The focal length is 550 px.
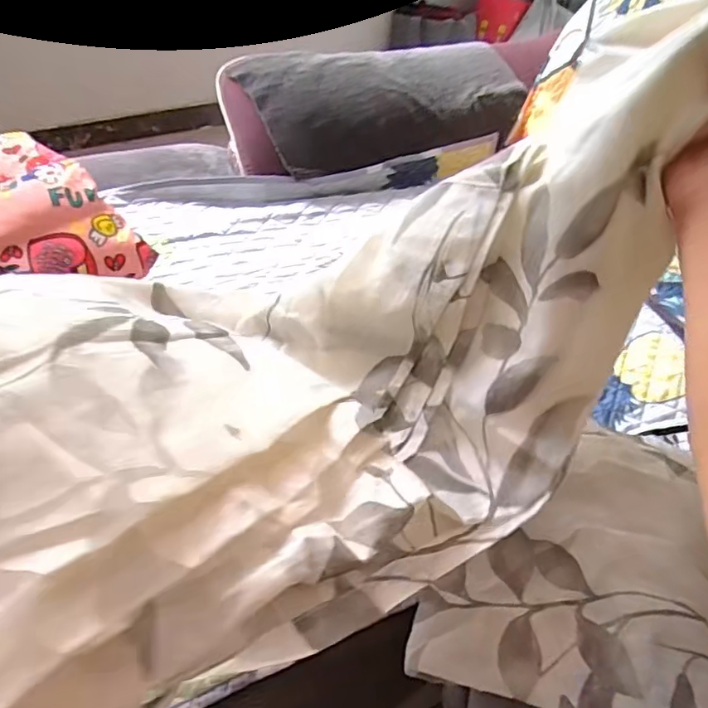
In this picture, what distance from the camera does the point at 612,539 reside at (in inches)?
18.27

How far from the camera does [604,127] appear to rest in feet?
1.381

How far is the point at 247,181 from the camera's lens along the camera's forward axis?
3.343ft

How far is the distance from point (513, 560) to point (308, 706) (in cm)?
21.5

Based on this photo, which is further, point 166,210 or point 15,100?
point 15,100

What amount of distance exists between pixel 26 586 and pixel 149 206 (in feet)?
2.622

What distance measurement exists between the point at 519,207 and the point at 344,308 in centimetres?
17.6

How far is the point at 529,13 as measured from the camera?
2210 millimetres

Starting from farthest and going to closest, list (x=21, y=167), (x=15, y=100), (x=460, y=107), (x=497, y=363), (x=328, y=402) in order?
(x=15, y=100) > (x=460, y=107) > (x=21, y=167) > (x=497, y=363) > (x=328, y=402)

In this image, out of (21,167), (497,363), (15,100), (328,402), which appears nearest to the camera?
(328,402)

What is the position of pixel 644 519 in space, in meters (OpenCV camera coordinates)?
(0.250, 0.142, 0.476)

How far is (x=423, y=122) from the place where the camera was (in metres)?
1.072

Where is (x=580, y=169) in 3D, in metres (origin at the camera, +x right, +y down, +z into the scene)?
(0.173, -0.141, 0.424)

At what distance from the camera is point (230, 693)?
18.84 inches

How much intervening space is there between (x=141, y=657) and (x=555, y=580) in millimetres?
323

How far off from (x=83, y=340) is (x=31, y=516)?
13.2 centimetres

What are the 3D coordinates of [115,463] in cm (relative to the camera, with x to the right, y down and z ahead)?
(-13.6, 6.3, 31.7)

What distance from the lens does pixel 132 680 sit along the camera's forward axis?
11.38 inches

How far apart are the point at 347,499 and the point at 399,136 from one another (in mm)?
865

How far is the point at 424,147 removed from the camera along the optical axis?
3.541ft

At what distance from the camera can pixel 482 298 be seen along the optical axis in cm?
48.7

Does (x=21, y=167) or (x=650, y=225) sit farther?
(x=21, y=167)

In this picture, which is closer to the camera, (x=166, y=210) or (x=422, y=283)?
(x=422, y=283)
